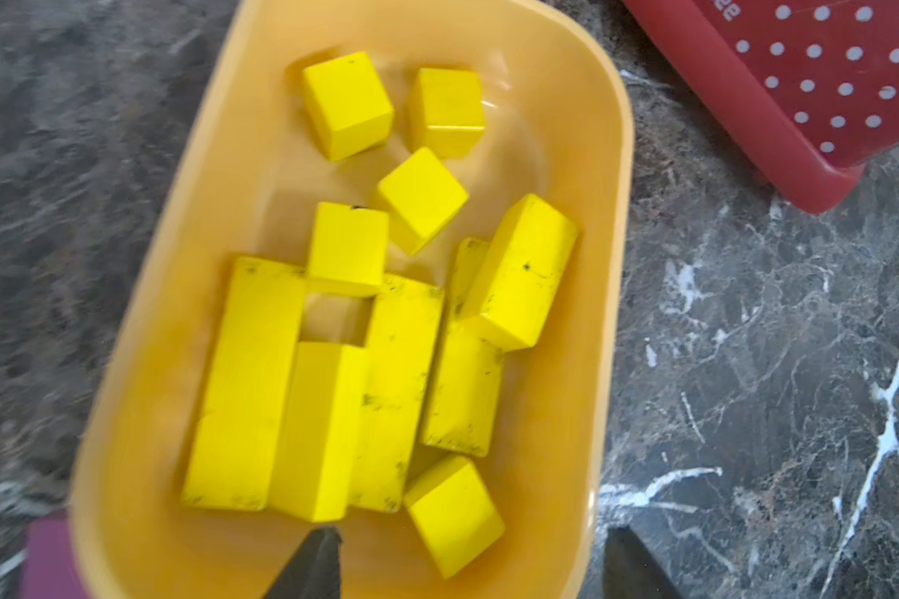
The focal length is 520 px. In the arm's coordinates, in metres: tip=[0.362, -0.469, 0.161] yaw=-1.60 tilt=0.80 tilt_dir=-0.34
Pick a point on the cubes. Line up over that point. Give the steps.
Cubes: pixel (347, 104)
Where the gripper would land: (375, 484)
Error right in the picture ≈ -0.021 m
Error up in the picture ≈ 0.148 m
Picture right, in the arm's axes = (cos(yaw), sin(yaw)) = (cos(-1.60), sin(-1.60)) = (-0.029, -1.000)
Picture up, in the arm's axes = (-sin(yaw), cos(yaw)) = (1.000, -0.029)
Move = error right × picture right + error up × picture up = -0.021 × (-0.029, -1.000) + 0.148 × (1.000, -0.029) = (0.149, 0.017) m
Goal = tip + move = (0.362, -0.469) + (0.149, 0.017) = (0.511, -0.452) m
Length of the move = √(0.149² + 0.017²) = 0.150 m
Lined up before the move (within 0.02 m)? 0.150 ≥ 0.02, so no
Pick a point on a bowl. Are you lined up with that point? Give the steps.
Bowl: pixel (620, 135)
Where the gripper would land: (375, 484)
Error right in the picture ≈ 0.093 m
Error up in the picture ≈ 0.135 m
Picture right, in the arm's axes = (cos(yaw), sin(yaw)) = (cos(-1.60), sin(-1.60)) = (-0.029, -1.000)
Picture up, in the arm's axes = (-sin(yaw), cos(yaw)) = (1.000, -0.029)
Move = error right × picture right + error up × picture up = 0.093 × (-0.029, -1.000) + 0.135 × (1.000, -0.029) = (0.132, -0.097) m
Goal = tip + move = (0.362, -0.469) + (0.132, -0.097) = (0.494, -0.566) m
Length of the move = √(0.132² + (-0.097)²) = 0.164 m
Lined up (within 0.02 m)? 0.164 ≥ 0.02, so no
